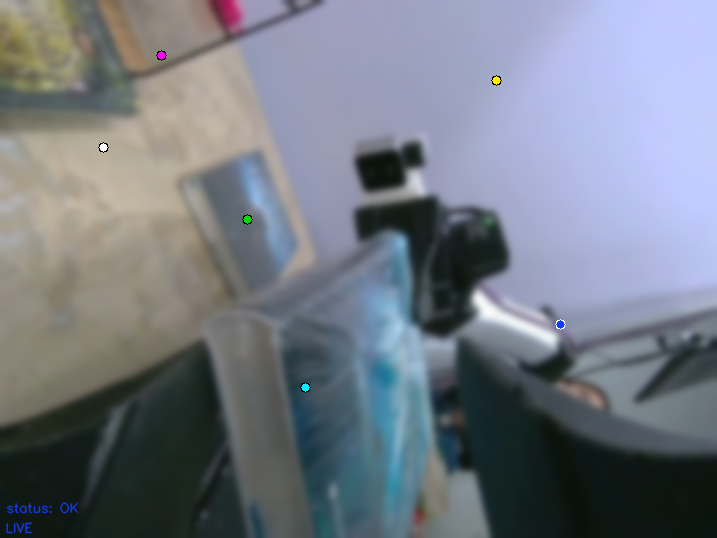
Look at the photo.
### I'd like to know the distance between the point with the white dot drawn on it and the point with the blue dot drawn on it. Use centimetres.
84.7 centimeters.

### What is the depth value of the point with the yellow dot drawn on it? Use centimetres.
73.9 centimeters.

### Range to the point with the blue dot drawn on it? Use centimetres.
89.1 centimeters.

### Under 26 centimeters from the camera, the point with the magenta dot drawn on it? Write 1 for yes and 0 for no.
0

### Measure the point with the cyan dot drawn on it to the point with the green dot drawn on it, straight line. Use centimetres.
39.8 centimeters.

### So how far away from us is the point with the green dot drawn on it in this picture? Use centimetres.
48.9 centimeters.

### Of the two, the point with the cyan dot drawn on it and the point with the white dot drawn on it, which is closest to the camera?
The point with the cyan dot drawn on it.

